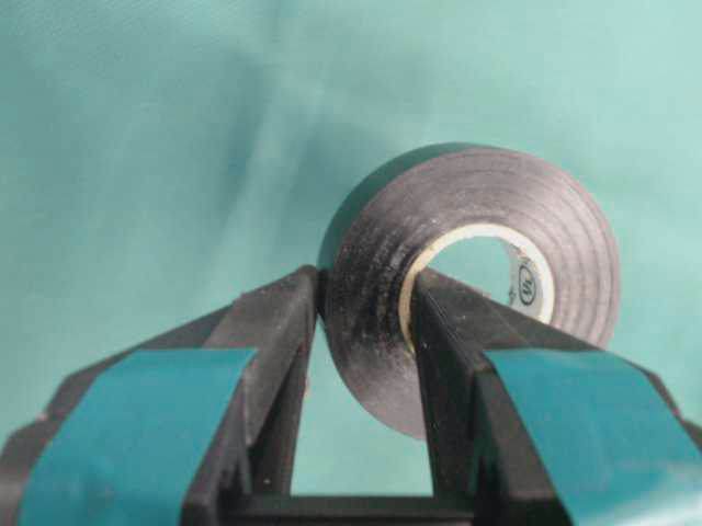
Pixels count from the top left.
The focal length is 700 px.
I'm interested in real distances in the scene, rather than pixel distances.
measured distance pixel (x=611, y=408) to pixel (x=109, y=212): 17 centimetres.
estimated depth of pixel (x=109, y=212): 21 centimetres.
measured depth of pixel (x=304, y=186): 22 centimetres.
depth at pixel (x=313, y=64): 21 centimetres.
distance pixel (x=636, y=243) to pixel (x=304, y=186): 12 centimetres.
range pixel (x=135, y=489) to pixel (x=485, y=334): 5 centimetres.
